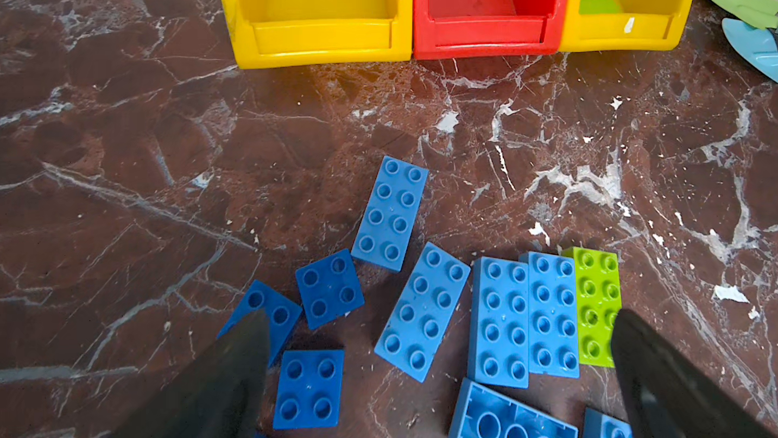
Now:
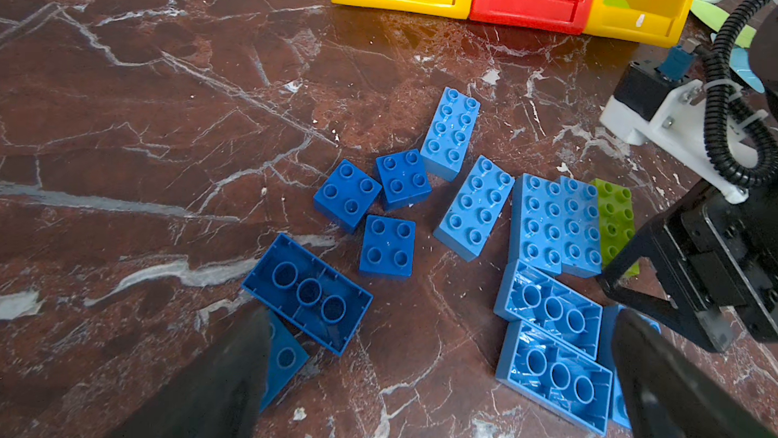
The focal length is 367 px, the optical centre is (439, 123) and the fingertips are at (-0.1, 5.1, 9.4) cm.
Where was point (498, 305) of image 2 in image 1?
out of view
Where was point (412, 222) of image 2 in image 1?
[339, 352]
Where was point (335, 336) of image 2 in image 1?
out of view
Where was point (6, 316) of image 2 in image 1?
out of view
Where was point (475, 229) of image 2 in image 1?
[418, 348]
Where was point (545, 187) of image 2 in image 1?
[508, 273]
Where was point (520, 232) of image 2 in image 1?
[477, 338]
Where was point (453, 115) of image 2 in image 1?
[391, 196]
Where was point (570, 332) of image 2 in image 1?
out of view
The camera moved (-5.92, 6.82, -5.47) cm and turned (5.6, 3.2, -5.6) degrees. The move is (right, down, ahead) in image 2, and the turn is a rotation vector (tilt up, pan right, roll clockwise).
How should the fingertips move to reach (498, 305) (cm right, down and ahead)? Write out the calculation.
Same point in image 1: out of view, so can't triangulate
Depth: about 24.0 cm
Right of the camera: about 3.8 cm
Down from the camera: about 11.1 cm
Offset = (right, down, depth) - fingertips = (3.8, 11.1, 24.0) - (-0.1, 5.1, 9.4) = (3.9, 6.0, 14.6) cm
If I closed now, would that point be between the fingertips? no
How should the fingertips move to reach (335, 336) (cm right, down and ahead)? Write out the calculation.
Same point in image 1: out of view, so can't triangulate
Depth: about 19.7 cm
Right of the camera: about -5.6 cm
Down from the camera: about 10.7 cm
Offset = (right, down, depth) - fingertips = (-5.6, 10.7, 19.7) - (-0.1, 5.1, 9.4) = (-5.5, 5.6, 10.3) cm
If I closed now, would that point be between the fingertips? no
